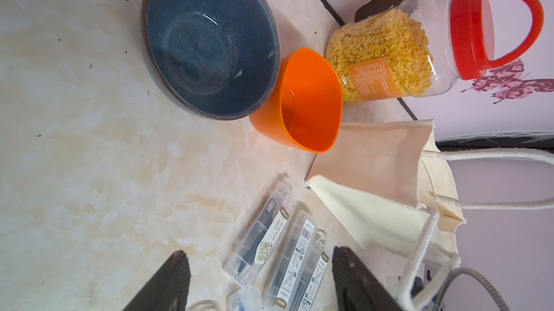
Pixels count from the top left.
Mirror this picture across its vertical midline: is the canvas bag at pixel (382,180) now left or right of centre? left
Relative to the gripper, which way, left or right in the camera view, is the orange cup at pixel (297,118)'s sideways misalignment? right
